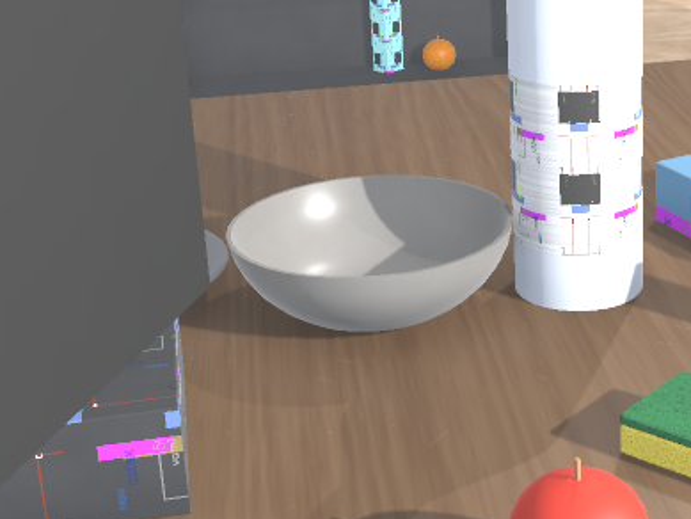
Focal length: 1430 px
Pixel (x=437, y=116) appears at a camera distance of 1381 mm.
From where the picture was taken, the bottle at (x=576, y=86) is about 887 mm away.
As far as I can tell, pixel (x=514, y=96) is 921 mm from the camera.
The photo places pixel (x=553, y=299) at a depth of 948 mm.
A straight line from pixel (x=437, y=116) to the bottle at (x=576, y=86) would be 498 mm long.
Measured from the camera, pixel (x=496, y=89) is 1455 mm away.
